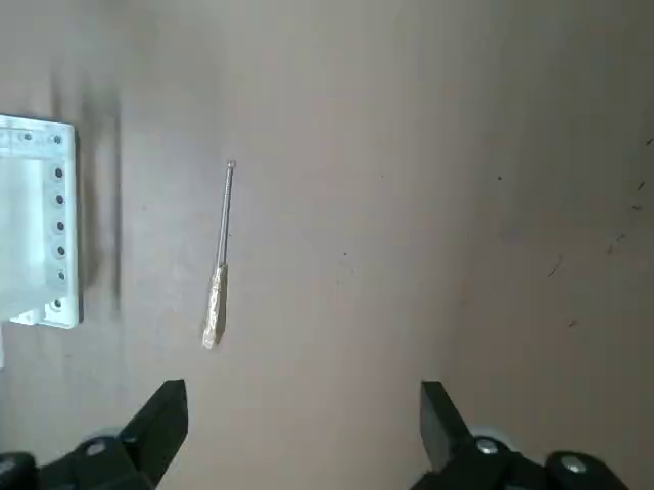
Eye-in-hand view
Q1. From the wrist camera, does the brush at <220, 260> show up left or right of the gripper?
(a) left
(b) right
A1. (a) left

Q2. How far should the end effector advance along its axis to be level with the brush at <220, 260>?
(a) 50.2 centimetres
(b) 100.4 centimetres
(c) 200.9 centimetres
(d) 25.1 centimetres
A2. (d) 25.1 centimetres

